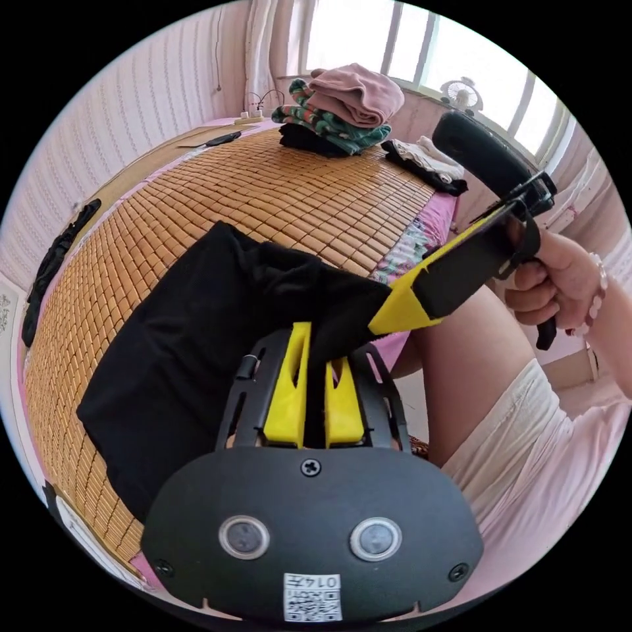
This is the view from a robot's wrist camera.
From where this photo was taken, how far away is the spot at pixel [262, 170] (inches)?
Somewhere near 13.5 in.

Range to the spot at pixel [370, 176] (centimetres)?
I'd estimate 36.1 cm.

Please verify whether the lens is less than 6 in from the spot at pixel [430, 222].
No

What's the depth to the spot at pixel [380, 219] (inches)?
11.4 in, roughly.

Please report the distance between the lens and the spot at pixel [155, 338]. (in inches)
Depth: 6.4 in.

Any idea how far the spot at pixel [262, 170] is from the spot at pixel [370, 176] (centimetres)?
Just about 26.5 cm.

